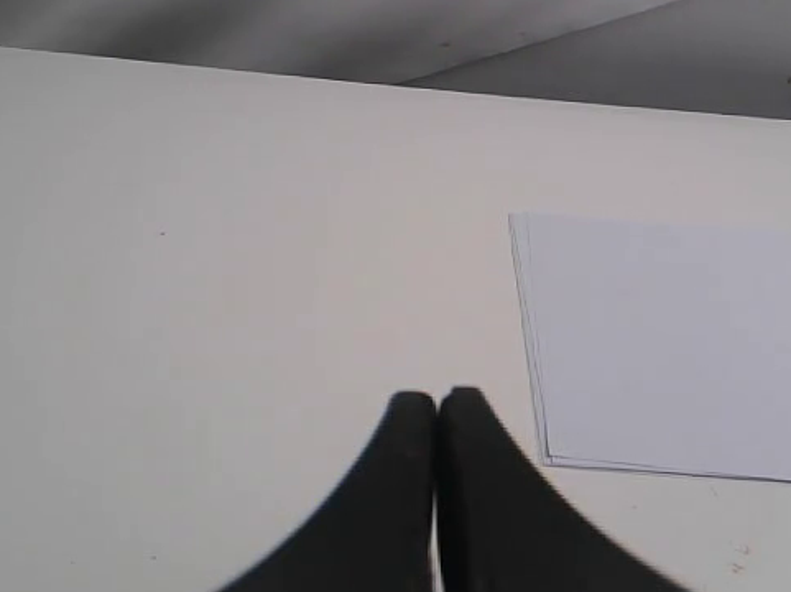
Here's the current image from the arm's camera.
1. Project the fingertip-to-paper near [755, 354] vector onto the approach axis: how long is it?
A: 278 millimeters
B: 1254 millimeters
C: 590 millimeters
A
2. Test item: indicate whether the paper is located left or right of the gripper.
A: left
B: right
B
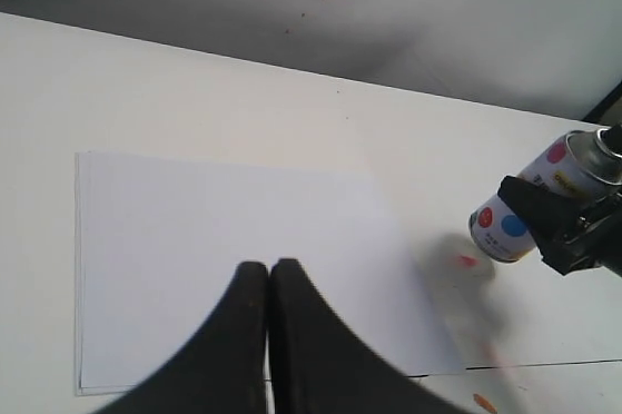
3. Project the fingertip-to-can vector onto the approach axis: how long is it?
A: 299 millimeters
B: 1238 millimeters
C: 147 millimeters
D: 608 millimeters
A
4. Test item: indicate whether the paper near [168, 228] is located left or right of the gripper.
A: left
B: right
A
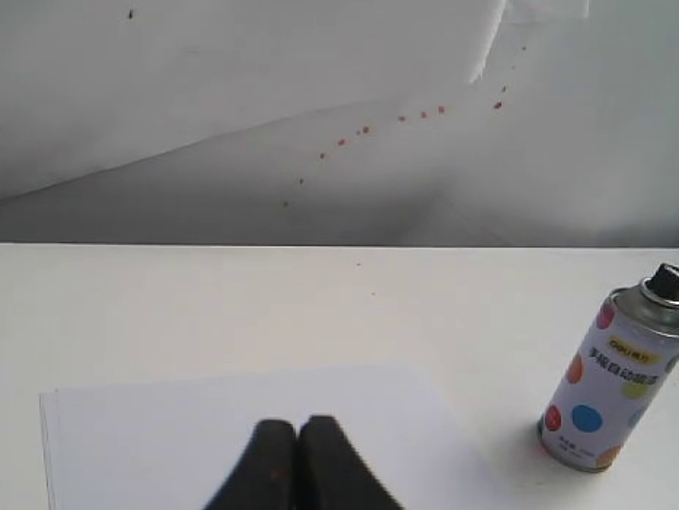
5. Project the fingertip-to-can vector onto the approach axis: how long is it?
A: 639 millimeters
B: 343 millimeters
B
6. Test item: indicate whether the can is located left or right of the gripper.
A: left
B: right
B
